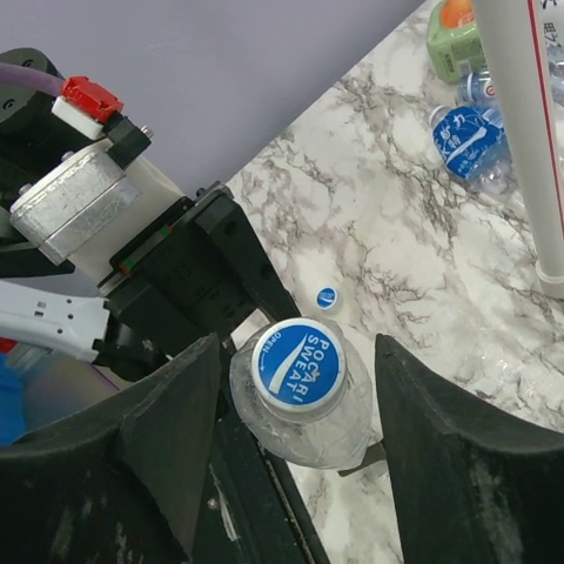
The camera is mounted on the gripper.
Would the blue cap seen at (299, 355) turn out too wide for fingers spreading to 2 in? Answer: No.
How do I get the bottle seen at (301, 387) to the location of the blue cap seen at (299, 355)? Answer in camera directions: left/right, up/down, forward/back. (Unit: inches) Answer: left by 0.0; up by 0.4; forward by 0.1
